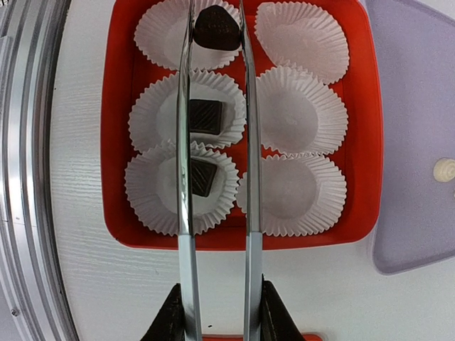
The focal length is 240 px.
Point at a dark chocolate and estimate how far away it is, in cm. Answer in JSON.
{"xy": [204, 110], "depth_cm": 17.6}
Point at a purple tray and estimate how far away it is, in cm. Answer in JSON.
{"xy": [414, 37], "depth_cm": 18.7}
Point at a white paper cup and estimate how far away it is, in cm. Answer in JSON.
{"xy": [299, 35], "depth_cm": 18.1}
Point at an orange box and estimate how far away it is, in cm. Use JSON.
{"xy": [130, 74], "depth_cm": 18.1}
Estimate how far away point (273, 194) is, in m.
0.193
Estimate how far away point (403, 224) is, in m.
0.201
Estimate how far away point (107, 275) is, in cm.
20.3
